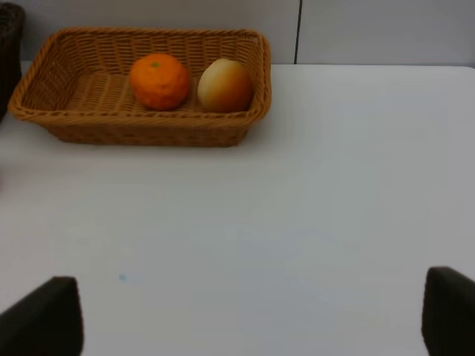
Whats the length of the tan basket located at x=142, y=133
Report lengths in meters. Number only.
0.302
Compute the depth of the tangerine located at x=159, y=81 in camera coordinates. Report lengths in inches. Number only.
21.9
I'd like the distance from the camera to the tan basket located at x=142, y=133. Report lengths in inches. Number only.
20.8
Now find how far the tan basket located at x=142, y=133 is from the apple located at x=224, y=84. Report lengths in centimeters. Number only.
11.2
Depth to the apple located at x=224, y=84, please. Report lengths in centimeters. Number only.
52.5
